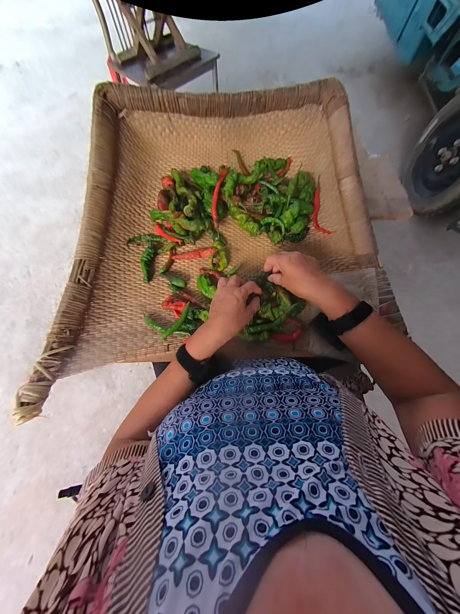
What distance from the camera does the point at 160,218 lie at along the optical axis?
49.4 cm

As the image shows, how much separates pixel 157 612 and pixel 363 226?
554 mm

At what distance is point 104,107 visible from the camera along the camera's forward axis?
17.33 inches

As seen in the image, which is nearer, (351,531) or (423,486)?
(351,531)

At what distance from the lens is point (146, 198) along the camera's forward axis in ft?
1.690

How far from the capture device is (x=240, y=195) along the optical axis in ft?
1.618

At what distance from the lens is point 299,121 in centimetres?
51.9

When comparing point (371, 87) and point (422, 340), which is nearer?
point (422, 340)

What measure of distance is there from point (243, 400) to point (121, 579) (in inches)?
6.32

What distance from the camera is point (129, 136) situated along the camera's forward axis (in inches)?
19.39

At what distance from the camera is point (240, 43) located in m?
1.700

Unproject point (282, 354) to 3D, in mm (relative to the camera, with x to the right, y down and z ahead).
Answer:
(102, 92, 390)

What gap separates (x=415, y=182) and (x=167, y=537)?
1586 mm

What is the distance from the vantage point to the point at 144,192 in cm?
51.2

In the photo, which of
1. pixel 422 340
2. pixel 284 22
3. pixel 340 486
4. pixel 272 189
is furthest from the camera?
pixel 284 22

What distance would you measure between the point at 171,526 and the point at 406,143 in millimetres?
1911

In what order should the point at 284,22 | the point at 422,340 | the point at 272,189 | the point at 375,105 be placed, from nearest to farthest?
the point at 272,189 < the point at 422,340 < the point at 375,105 < the point at 284,22

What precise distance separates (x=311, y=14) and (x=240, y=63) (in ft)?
2.053

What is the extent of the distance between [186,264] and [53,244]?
40.58 inches

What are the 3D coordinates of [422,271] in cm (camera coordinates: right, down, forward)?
(90.2, -16.6, 94.9)

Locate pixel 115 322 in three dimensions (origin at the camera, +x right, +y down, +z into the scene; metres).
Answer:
(-0.232, 0.030, 0.407)

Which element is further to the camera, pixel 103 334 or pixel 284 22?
pixel 284 22

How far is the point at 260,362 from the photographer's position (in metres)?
0.369
